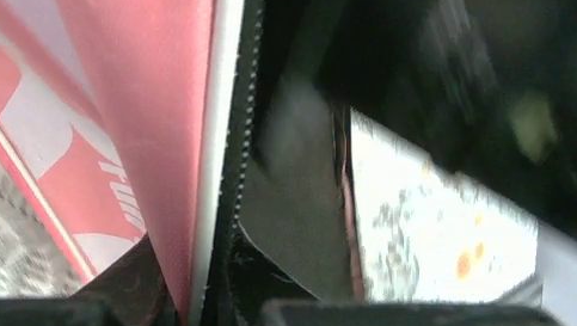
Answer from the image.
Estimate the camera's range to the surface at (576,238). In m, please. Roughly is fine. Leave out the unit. 0.10
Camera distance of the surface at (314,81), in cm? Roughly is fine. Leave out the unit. 11
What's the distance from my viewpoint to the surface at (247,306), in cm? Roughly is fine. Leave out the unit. 8
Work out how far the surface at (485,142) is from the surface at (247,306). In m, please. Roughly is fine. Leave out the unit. 0.06
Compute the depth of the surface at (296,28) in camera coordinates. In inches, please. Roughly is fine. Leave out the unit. 4
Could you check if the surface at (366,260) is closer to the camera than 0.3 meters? No.
